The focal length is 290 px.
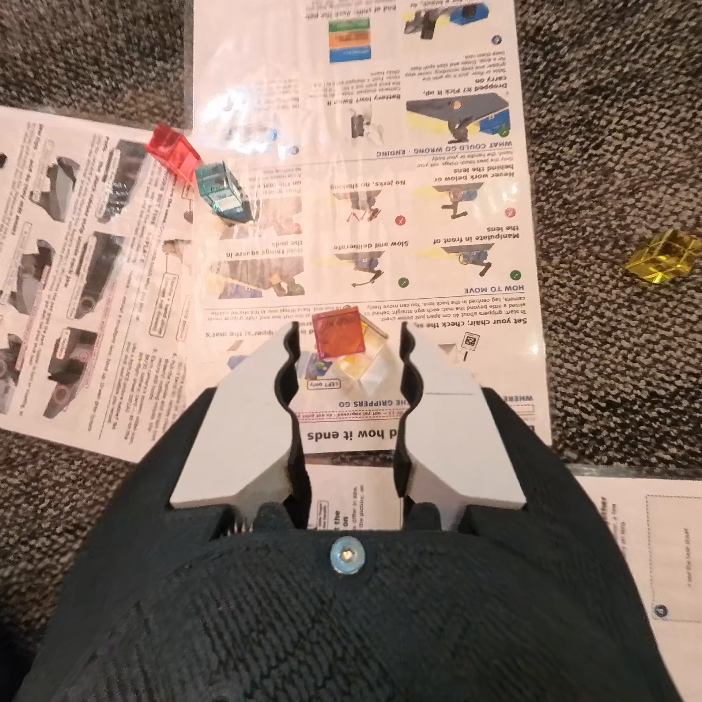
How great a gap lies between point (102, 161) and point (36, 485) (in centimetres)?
28.7

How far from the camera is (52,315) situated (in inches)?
10.13

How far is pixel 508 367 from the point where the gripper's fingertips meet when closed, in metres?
0.15

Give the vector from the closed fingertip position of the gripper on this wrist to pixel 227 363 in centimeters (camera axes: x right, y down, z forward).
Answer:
(-10.0, 2.4, 8.7)

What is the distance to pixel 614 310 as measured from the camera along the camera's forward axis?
227mm

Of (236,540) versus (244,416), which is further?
(244,416)

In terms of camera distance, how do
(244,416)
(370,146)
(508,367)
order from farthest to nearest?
(370,146) > (508,367) > (244,416)

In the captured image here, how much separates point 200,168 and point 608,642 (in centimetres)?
31.0

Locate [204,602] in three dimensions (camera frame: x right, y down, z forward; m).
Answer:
(-0.022, 0.038, 0.045)

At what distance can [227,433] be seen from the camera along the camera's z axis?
78 millimetres

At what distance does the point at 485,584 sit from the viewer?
4.7 centimetres

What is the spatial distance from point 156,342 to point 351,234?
0.19 m

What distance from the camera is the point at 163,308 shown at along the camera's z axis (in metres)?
0.25

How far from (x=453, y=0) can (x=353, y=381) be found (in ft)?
1.11

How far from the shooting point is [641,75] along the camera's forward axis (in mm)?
240

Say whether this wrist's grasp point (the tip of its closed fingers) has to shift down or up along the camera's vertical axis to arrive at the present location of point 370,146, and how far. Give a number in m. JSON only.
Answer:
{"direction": "up", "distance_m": 0.160}

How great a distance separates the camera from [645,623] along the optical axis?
4.6 centimetres

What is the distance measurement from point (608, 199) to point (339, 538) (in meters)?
0.32

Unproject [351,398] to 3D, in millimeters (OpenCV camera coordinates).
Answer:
(1, 38, 235)

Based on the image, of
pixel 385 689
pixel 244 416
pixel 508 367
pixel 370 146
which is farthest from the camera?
pixel 370 146

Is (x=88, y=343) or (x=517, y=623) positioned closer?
(x=517, y=623)

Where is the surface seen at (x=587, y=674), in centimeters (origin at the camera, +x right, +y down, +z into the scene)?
(3.1, 4.2, 3.8)

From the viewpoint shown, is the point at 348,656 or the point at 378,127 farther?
the point at 378,127

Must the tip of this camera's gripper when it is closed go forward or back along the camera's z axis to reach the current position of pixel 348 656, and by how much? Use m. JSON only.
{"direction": "back", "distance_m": 0.113}

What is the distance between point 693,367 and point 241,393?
317 millimetres

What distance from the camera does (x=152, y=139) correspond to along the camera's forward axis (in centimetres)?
23.8

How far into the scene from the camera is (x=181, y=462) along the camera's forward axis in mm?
70
